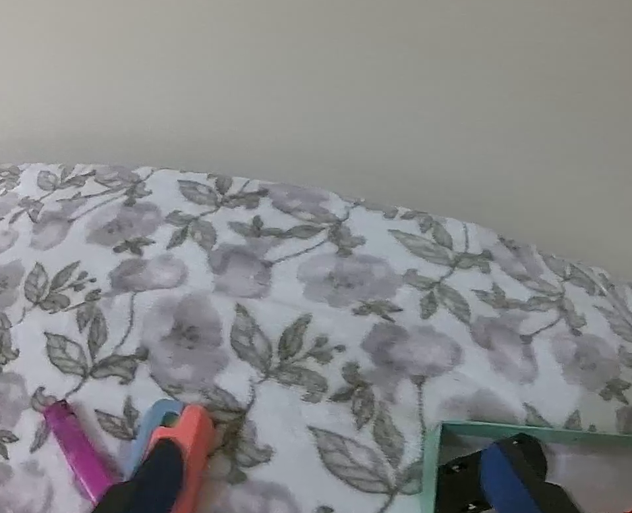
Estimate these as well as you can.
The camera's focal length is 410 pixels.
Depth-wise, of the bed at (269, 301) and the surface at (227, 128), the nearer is the bed at (269, 301).
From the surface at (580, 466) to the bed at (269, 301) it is 247 mm.
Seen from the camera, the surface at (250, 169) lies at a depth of 403 mm.
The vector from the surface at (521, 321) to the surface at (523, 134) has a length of 168 mm.
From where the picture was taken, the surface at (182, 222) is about 344 mm away.
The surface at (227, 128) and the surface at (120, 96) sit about 132 mm from each other.
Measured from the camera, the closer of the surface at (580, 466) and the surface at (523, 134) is the surface at (580, 466).
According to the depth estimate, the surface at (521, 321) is 291 mm from the camera.
